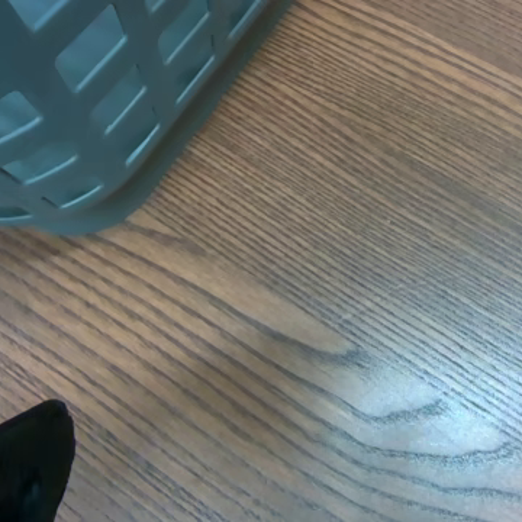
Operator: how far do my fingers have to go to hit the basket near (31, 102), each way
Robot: The fingertips need to go 68 mm to the left, 57 mm up and 48 mm forward.
